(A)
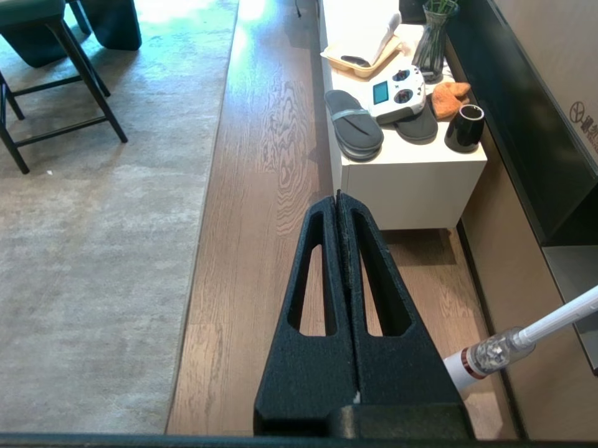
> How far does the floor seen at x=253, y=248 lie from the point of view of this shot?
137.0 cm.
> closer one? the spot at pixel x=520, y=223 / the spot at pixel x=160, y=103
The spot at pixel x=520, y=223.
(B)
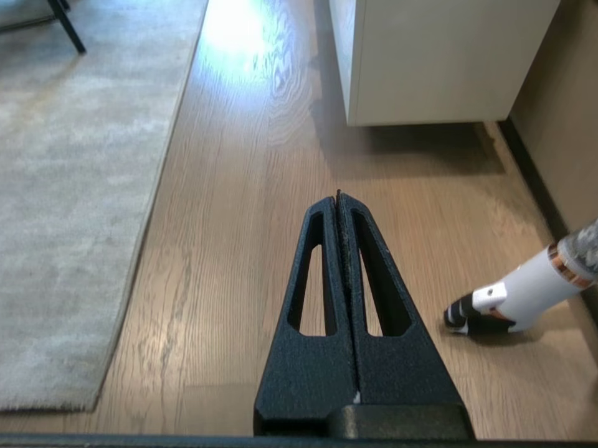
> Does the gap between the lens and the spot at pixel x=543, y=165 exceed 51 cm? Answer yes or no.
Yes.
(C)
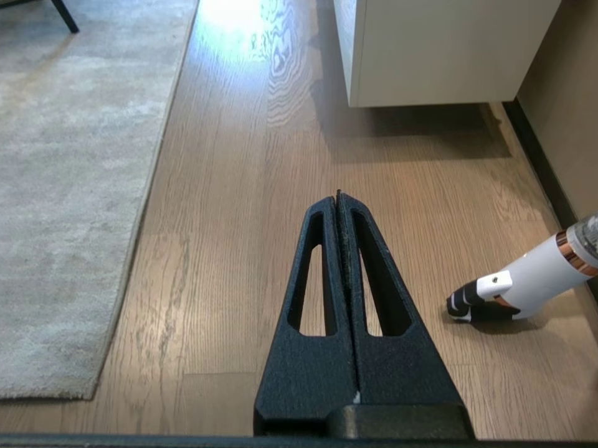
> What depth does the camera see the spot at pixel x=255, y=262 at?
82.1 cm.
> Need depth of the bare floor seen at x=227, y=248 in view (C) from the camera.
84.1 cm.
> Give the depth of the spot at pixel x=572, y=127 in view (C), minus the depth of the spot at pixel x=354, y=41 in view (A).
-49.2 cm.
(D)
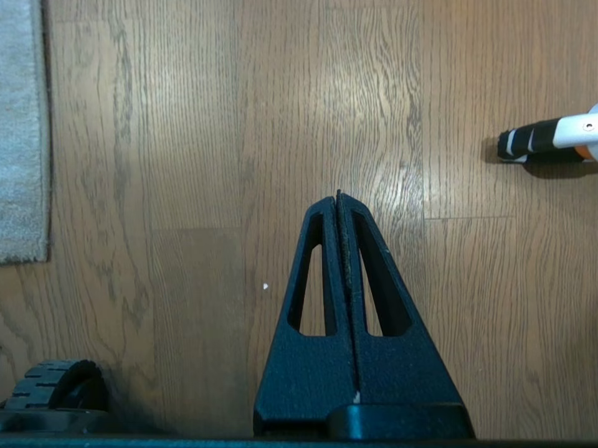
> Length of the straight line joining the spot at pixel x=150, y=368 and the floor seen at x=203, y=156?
30.9 cm.
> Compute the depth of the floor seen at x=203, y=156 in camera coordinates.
55.9 cm.
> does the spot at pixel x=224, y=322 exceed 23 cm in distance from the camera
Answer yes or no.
Yes.
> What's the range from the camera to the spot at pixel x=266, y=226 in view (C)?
87.2 cm.
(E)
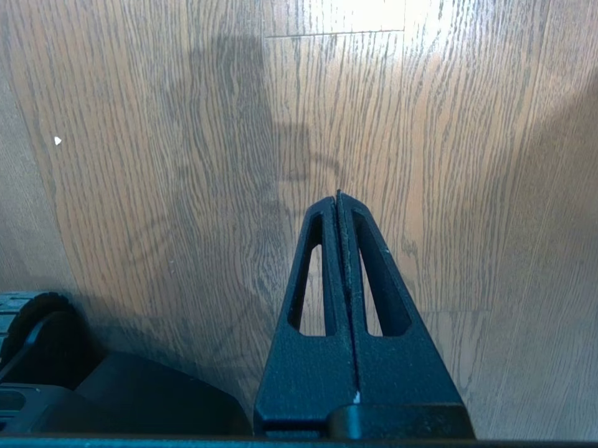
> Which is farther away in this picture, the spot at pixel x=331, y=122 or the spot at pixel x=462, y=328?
The spot at pixel x=462, y=328.
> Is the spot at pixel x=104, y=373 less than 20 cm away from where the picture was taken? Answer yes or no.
No.
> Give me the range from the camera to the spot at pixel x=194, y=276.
47.5 cm.
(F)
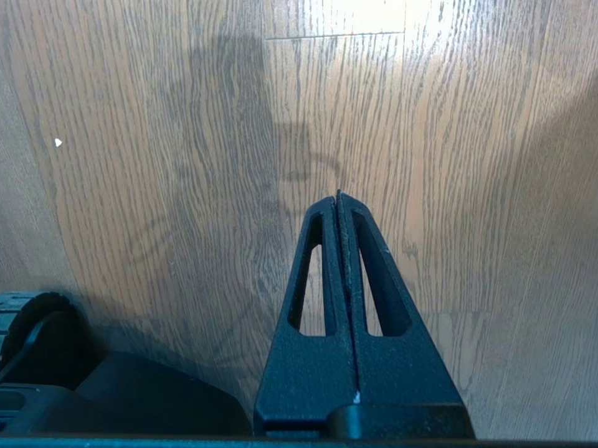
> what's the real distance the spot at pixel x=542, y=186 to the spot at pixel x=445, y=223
10.6 cm.
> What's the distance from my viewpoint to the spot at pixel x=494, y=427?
55.8 cm.
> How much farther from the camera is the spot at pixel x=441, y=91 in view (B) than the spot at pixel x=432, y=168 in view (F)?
46.3 cm.
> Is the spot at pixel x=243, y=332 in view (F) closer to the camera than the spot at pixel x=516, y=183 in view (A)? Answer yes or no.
Yes.
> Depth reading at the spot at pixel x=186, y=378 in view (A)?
111.5 cm.
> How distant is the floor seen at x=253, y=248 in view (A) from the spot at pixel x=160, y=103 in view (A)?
93.9 cm.
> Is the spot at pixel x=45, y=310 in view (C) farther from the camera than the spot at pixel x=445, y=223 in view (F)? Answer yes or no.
Yes.
